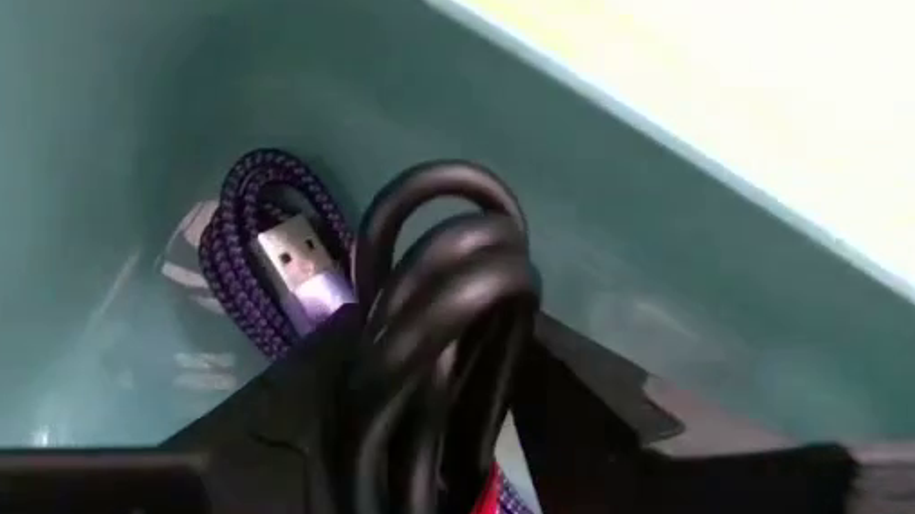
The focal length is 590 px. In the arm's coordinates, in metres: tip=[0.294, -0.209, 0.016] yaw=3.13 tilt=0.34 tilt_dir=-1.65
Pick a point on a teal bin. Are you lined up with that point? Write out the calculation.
Teal bin: pixel (42, 329)
Going straight down, the gripper lands at: (440, 322)
Gap right in the image ~ -0.086 m
Gap up in the image ~ -0.006 m
Image right, in the arm's axes = (cos(yaw), sin(yaw)) = (cos(3.13), sin(3.13)) = (-1.000, 0.012)
Image up, in the arm's axes = (-sin(yaw), cos(yaw)) = (-0.012, -1.000)
Move = gap right * image right + gap up * image up = -0.086 * (-1.000, 0.012) + (-0.006) * (-0.012, -1.000) = (0.086, 0.005) m
Goal = tip + move = (0.294, -0.209) + (0.086, 0.005) = (0.380, -0.204) m
Distance to move = sqrt(0.086**2 + 0.005**2) = 0.086 m
Lined up (within 0.02 m)? 0.086 >= 0.02, so no
